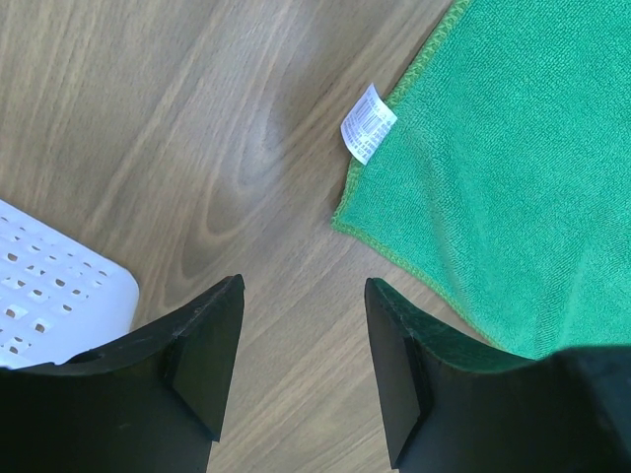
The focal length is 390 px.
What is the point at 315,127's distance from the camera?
17.9 cm

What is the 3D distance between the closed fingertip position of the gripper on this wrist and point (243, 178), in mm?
73

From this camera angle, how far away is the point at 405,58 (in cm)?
16.3

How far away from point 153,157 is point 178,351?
0.136m

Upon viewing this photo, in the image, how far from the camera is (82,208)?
0.684 feet

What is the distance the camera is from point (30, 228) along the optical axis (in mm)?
203

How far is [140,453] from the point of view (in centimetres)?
7.1

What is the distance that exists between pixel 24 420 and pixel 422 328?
0.076 metres

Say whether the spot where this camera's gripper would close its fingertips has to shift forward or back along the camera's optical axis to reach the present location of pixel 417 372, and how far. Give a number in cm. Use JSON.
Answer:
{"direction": "back", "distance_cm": 7.3}

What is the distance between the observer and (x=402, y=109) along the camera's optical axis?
17.1 centimetres

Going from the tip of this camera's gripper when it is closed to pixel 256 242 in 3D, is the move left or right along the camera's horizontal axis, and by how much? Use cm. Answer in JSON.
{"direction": "left", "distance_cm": 2.8}

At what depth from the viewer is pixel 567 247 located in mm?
194

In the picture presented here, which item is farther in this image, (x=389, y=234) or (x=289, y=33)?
(x=389, y=234)

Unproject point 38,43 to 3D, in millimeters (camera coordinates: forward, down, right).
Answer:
(170, -88, -124)

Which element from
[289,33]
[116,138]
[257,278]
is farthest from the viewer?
[257,278]

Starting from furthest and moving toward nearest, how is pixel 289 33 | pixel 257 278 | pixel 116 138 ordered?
pixel 257 278 > pixel 116 138 > pixel 289 33

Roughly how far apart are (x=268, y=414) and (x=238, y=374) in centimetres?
4.3

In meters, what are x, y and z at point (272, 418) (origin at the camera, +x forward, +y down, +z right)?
(0.280, 0.129, -0.033)

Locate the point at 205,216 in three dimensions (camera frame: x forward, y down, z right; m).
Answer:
(0.206, -0.014, -0.060)

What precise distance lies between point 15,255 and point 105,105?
0.080 meters

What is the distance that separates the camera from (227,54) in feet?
0.548

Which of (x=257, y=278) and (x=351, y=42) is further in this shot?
(x=257, y=278)

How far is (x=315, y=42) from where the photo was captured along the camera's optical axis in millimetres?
162

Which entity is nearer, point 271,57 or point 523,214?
point 271,57

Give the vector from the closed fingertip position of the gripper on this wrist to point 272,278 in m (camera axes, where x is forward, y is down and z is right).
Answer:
(0.072, 0.005, -0.020)

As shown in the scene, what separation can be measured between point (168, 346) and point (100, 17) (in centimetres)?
15.6

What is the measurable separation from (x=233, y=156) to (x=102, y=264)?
0.322ft
